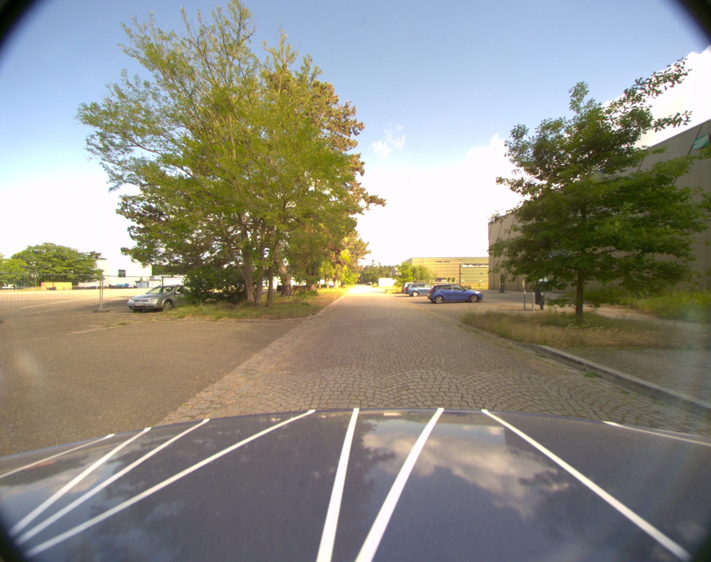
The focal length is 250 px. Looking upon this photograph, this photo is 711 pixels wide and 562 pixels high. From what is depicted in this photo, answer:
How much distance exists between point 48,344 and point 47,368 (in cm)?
343

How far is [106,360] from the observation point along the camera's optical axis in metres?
5.44

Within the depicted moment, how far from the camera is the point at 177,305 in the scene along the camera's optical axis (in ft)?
46.6

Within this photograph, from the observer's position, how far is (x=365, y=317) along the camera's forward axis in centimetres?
1201

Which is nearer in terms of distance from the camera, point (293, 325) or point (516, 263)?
point (516, 263)

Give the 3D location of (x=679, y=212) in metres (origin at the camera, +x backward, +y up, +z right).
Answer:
(-5.76, 1.64, 7.45)

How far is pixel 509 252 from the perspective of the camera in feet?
26.9

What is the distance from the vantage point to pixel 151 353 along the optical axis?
6000mm

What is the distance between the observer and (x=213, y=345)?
6882 millimetres

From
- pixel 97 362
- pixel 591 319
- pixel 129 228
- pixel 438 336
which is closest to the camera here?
pixel 97 362

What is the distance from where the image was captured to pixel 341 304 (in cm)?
1871

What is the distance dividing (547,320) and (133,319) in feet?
59.4

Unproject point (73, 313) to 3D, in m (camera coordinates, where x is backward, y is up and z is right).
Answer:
(-13.71, -1.65, -15.55)

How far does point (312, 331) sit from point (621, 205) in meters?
9.76

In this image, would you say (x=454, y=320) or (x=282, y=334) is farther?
(x=454, y=320)

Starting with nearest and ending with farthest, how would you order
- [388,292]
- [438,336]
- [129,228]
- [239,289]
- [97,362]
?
1. [97,362]
2. [438,336]
3. [239,289]
4. [129,228]
5. [388,292]

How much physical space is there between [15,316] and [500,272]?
22354mm

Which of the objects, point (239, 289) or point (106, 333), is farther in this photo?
point (239, 289)

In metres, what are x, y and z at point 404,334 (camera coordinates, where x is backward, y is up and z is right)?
(-7.97, -1.61, 1.51)

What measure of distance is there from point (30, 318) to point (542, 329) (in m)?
22.2

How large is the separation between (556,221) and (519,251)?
1230 millimetres

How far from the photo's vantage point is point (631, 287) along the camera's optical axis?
651 cm

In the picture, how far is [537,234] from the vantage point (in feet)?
25.2
